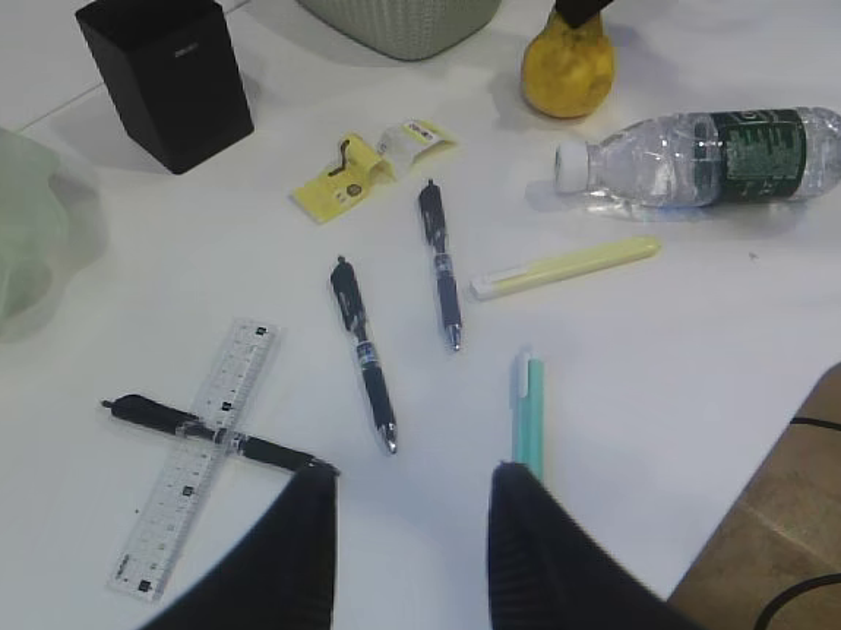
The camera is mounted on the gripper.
I need to move sideways to line up with the black pen at x=206, y=436, and the move is 4.4 inches left.
The forward offset of the black pen at x=206, y=436 from the gripper's fingertips along the tool axis is 9.9 inches.
